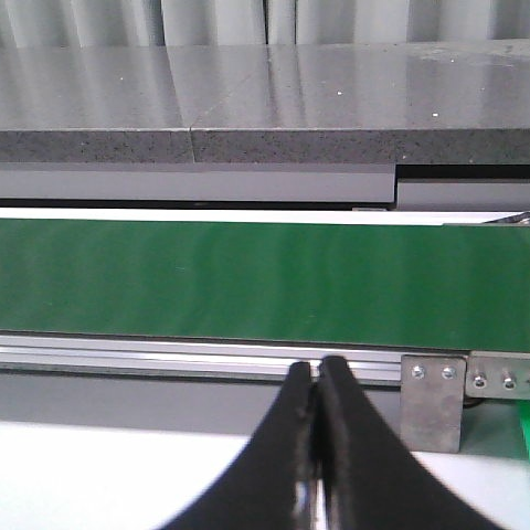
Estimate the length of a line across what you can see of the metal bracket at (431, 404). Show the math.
Physical span ≈ 3.3 cm
Opposite edges: (401, 404), (462, 404)
Span in the image = 462 - 401 = 61 px
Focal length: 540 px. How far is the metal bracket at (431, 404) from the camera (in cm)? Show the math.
Distance from the camera = focal length * physical span / span in the image = 540 * 3.3 / 61 = 29.2 cm
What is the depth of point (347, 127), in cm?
56.7
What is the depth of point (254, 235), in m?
0.415
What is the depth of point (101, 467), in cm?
31.8
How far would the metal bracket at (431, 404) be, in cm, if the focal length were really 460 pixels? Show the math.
Distance from the camera = focal length * physical span / span in the image = 460 * 3.3 / 61 = 24.9 cm
